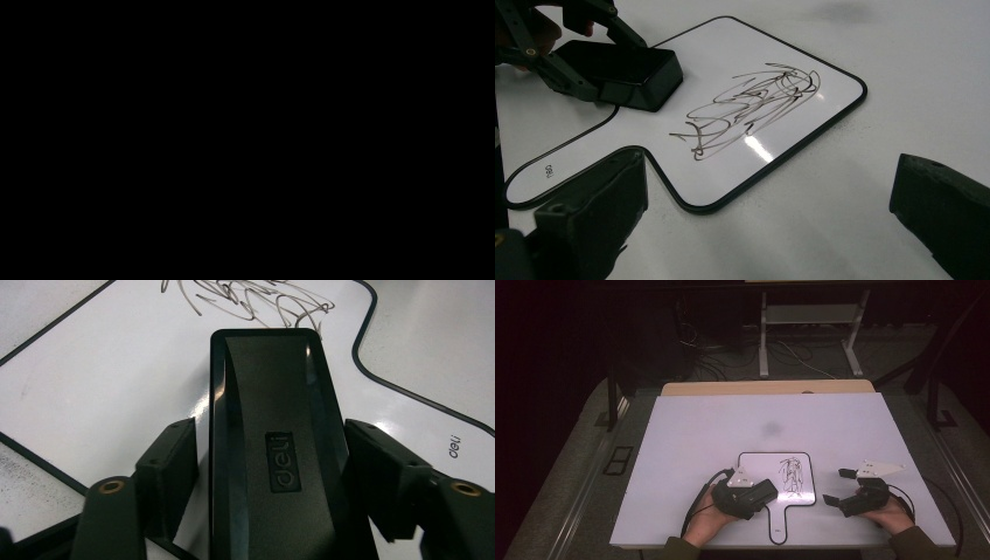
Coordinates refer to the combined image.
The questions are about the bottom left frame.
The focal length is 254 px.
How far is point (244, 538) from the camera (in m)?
0.065
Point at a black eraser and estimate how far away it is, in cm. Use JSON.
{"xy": [275, 455], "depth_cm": 7.6}
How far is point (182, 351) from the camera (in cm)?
14.2
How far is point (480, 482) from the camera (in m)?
0.116
